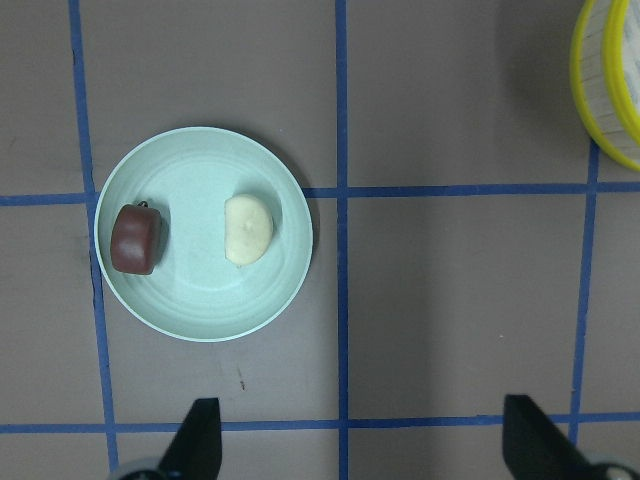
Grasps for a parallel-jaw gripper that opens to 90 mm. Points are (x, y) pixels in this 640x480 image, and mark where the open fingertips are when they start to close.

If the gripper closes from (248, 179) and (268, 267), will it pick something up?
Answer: Yes

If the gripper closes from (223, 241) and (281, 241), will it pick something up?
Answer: Yes

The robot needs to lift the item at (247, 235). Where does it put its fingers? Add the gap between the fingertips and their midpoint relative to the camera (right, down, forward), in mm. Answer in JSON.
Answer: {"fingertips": [[218, 227], [286, 227]], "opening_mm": 64, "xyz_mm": [-69, -12, 440]}

